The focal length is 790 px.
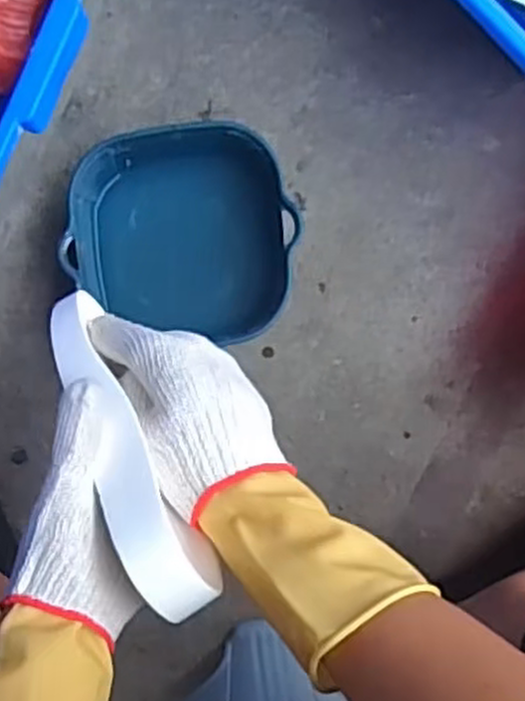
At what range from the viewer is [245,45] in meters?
0.785

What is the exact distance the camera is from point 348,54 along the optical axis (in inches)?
31.15

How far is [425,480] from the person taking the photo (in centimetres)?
77.7

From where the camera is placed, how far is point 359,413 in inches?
30.53

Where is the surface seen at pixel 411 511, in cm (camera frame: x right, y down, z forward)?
(14.1, 16.0, 77.6)

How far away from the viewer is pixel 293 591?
0.391 metres

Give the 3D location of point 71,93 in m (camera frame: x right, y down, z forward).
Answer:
(-0.185, -0.237, 0.773)

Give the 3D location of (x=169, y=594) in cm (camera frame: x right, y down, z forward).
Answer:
(-5.1, 13.4, 41.4)

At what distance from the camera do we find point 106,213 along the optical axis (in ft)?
2.407

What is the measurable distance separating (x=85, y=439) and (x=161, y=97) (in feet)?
1.470

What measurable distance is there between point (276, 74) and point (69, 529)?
1.705 ft

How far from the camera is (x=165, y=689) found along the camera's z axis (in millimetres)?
743

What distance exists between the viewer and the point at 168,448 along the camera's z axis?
0.457m

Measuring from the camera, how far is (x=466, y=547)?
774mm

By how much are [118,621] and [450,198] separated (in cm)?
52.5

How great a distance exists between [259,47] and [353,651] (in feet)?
1.936
